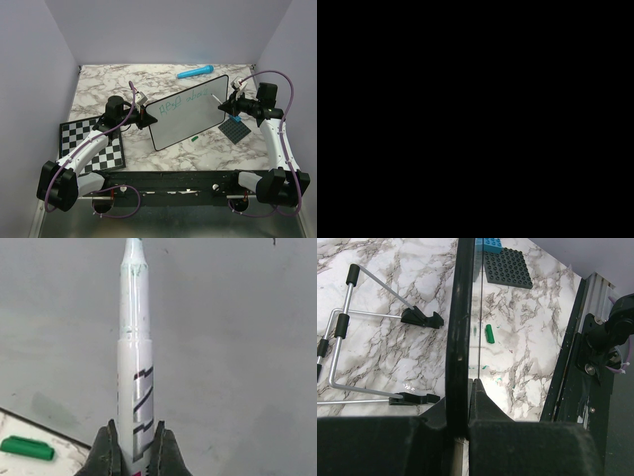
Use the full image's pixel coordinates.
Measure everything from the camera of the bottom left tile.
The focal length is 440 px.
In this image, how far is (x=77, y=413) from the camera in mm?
319

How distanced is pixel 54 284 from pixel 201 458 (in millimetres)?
152

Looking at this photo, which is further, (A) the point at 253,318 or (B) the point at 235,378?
(B) the point at 235,378

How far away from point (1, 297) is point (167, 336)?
0.321 feet

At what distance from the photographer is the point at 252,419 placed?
0.786ft

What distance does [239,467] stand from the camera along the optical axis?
0.29m

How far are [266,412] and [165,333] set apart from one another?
0.07 meters

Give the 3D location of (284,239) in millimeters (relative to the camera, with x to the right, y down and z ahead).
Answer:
(44, -40, 154)

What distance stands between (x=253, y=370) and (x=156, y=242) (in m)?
0.08

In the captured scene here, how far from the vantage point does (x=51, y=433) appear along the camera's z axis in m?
0.36

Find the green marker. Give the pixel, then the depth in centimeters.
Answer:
(133, 335), 12.1 centimeters

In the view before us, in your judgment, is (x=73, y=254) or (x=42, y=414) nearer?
(x=73, y=254)

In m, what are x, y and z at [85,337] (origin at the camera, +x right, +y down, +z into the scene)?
(-0.040, -0.010, 0.244)

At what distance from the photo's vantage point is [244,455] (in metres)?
0.27

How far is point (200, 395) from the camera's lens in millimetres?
243

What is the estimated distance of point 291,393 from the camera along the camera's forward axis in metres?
0.21

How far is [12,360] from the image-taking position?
0.974 ft

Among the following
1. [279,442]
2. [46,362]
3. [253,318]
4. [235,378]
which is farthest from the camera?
[46,362]
